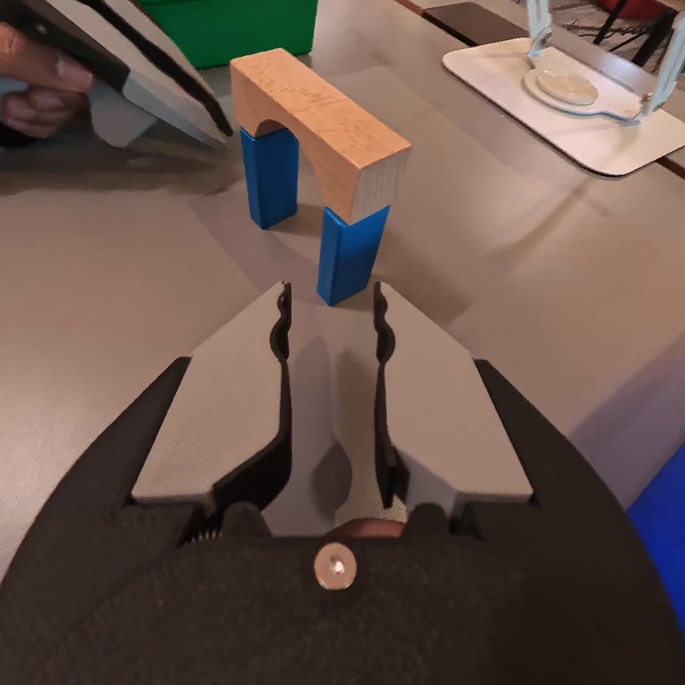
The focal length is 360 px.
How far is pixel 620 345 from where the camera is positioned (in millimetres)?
219

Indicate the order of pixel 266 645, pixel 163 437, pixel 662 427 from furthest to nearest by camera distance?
1. pixel 662 427
2. pixel 163 437
3. pixel 266 645

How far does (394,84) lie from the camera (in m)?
0.336

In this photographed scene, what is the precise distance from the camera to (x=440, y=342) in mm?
101

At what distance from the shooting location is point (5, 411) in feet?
0.513

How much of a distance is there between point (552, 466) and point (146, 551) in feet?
0.235

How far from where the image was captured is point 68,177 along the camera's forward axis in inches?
8.91

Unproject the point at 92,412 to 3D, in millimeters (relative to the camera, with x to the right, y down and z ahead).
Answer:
(-113, 31, 161)

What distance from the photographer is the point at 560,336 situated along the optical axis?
217 mm

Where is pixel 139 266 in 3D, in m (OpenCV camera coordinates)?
(-0.117, -0.044, 0.201)

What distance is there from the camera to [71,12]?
0.541 ft

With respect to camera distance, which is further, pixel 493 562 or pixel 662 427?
pixel 662 427

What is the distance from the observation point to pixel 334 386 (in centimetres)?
18.3

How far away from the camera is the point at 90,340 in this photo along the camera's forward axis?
6.96 inches

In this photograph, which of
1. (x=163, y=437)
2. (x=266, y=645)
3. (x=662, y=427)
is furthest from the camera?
(x=662, y=427)

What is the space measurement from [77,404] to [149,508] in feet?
0.437

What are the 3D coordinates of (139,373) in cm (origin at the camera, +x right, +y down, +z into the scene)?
(-9.8, 1.4, 17.2)

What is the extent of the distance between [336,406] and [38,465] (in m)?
0.127

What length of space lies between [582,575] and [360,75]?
1.345 feet

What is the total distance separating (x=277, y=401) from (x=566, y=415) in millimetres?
173

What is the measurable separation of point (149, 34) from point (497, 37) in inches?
16.59

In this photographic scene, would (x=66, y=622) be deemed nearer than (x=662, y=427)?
Yes
